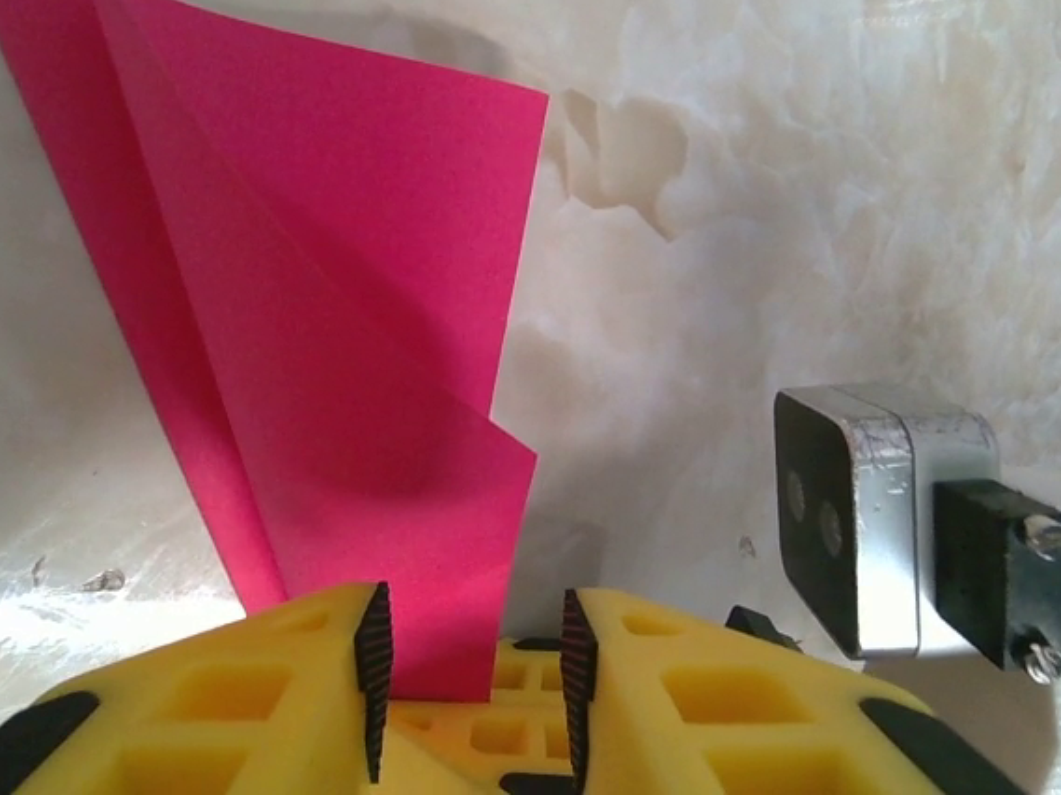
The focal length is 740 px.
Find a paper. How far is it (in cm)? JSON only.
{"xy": [332, 193], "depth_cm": 11.8}
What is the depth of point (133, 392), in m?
0.110
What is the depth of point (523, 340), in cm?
15.3
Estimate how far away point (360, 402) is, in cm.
11.9
